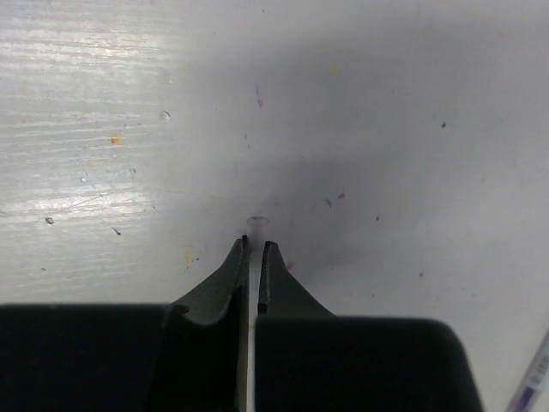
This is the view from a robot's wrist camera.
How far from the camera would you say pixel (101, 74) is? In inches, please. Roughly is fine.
about 5 in
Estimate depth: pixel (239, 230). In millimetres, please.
about 150 mm
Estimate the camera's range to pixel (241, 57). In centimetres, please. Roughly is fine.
about 13 cm
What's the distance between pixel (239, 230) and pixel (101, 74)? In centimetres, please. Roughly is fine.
about 8 cm
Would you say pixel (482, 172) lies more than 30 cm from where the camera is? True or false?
false
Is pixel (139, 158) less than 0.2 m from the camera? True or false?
true
